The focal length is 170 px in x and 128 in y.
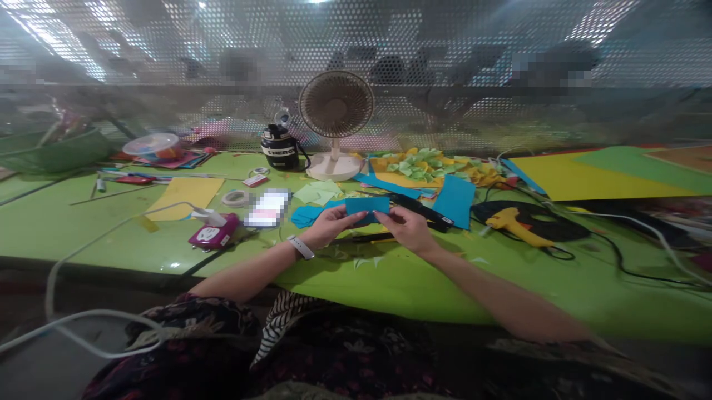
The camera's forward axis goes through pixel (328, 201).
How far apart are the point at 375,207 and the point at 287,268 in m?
0.211

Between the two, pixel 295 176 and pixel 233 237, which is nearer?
pixel 233 237

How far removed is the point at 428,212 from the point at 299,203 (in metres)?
0.317

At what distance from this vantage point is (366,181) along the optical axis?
1.787ft

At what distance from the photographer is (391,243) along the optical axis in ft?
1.204

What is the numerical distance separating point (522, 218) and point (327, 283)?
51.0 centimetres

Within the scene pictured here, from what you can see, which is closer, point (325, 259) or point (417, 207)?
point (325, 259)

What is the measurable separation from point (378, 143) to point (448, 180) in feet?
1.200

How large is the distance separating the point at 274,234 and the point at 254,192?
0.601 ft

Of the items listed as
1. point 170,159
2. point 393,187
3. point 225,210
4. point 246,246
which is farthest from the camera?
point 170,159

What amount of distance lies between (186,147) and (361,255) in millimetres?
894

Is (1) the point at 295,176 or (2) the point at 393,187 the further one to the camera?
(1) the point at 295,176

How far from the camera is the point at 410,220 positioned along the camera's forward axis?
11.28 inches

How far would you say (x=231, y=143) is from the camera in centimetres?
74.9

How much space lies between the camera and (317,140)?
67.8 cm

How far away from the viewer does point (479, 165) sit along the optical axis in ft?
1.907

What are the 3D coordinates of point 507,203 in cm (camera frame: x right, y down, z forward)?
(48.2, 0.6, 46.6)

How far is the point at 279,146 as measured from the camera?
0.538 m

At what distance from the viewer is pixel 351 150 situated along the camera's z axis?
681 millimetres

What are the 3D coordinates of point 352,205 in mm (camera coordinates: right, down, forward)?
(44, 8, 321)

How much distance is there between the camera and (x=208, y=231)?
0.364 metres

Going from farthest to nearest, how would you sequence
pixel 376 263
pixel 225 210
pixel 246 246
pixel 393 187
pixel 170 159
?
pixel 170 159 → pixel 393 187 → pixel 225 210 → pixel 246 246 → pixel 376 263

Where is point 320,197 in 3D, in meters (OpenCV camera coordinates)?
(-0.025, -0.018, 0.489)
